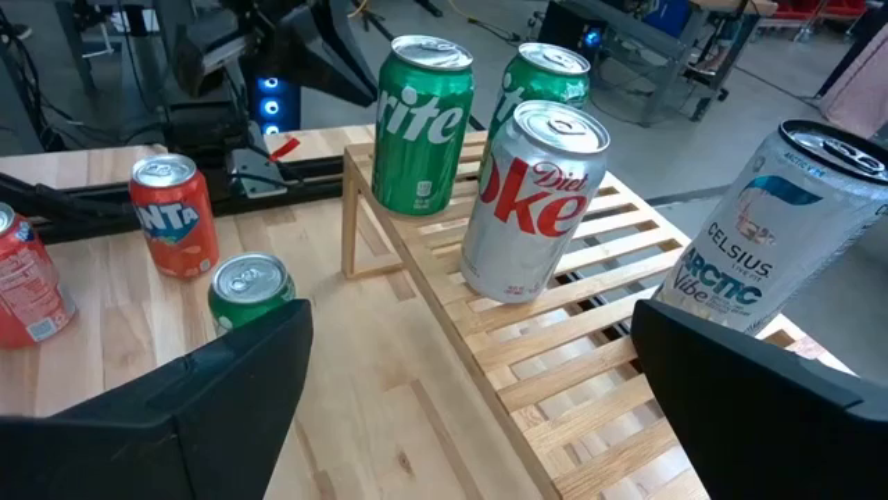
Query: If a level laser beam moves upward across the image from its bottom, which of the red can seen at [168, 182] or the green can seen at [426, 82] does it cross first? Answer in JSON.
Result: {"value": "the red can"}
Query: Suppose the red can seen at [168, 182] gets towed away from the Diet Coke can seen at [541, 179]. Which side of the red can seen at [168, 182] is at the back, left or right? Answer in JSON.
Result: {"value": "right"}
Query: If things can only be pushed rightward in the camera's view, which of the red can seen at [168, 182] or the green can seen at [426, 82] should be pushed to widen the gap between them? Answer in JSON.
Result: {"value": "the green can"}
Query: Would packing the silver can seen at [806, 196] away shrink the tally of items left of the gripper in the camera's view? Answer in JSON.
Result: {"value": "no"}
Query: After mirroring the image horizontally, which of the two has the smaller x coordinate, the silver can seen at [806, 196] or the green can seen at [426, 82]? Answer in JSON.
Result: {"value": "the silver can"}
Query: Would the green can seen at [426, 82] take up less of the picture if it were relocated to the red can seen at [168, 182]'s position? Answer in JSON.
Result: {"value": "yes"}
